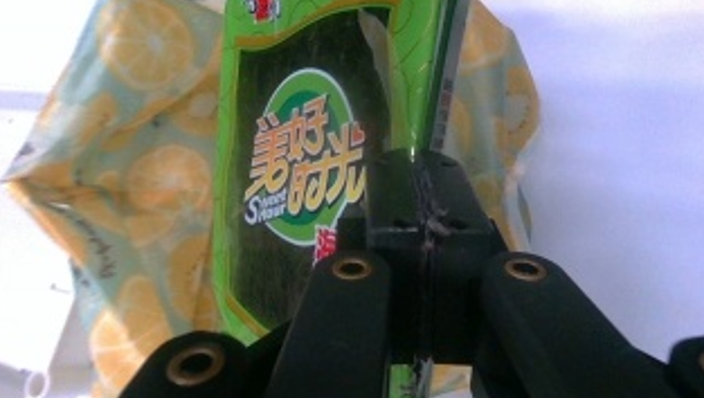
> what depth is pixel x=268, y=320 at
approx. 17.8 centimetres
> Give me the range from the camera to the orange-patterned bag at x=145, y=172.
approx. 28.3 centimetres
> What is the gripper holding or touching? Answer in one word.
packet
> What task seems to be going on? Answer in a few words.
moving a snack packet with a bag
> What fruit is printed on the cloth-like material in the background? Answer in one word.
oranges
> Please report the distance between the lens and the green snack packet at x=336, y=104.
approx. 14.3 centimetres
